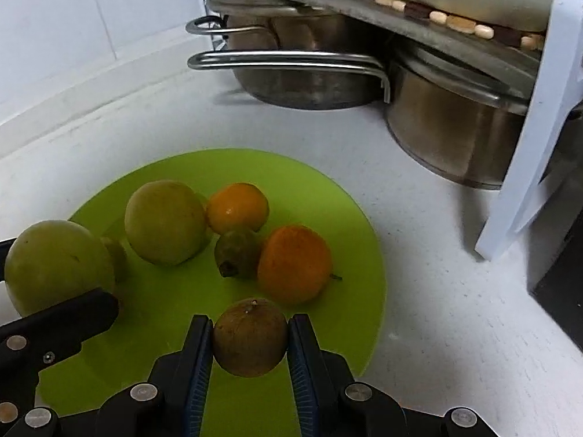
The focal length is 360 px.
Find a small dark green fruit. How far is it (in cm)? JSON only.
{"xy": [236, 252], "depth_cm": 19.2}
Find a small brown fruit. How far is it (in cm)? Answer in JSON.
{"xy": [251, 337], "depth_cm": 10.6}
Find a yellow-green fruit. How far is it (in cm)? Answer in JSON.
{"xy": [165, 221], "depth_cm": 19.3}
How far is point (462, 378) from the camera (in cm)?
15.0
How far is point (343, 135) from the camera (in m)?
0.30
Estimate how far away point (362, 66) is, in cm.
24.6
